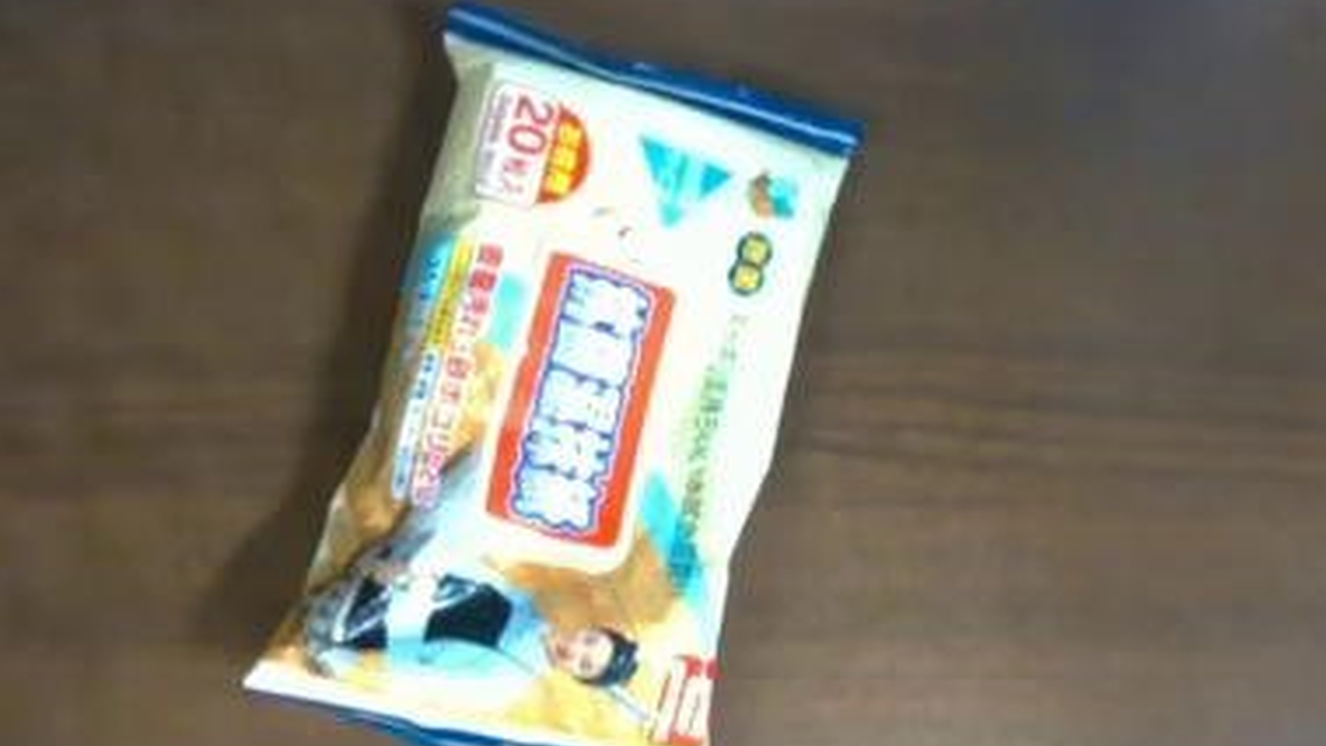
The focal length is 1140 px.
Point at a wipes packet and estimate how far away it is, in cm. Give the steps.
Pixel: (561, 453)
Edges: (389, 356), (764, 471)
Size in pixels = √((764 - 389)² + (471 - 356)²) = 392 px
Actual size ≈ 11.7 cm
Distance = focal length × actual size / size in pixels = 1140 × 11.7 / 392 = 34.0 cm
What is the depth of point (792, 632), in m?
0.370
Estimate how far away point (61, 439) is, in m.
0.348
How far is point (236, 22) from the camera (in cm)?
37.5
